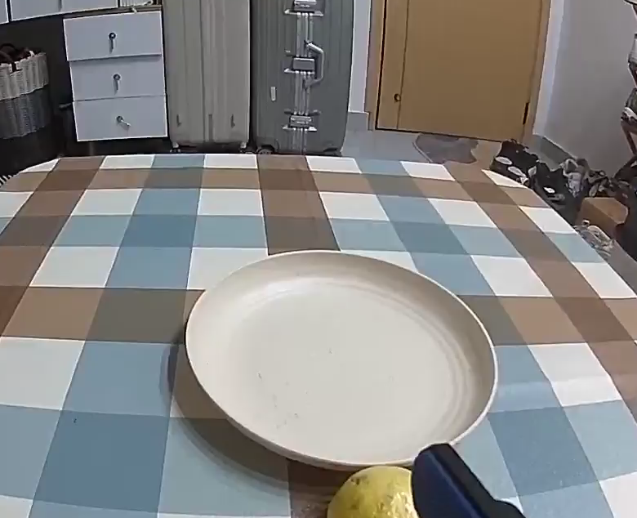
### How far is the surface at [91, 45] from me, looking through this camera in centimeters? No need to be exact.
Approximately 150 cm.

### Is there an empty cream plate in view? (yes/no)
yes

### Using depth, how far is the checked table at [84, 310] from the surface at [227, 254] in centimeters? No need to be exact. Not visible? Then just say "none".
My estimate is 13 cm.

### distance from camera to the surface at [497, 93] in centimeters? No need to be exact.
Roughly 238 cm from the viewpoint.

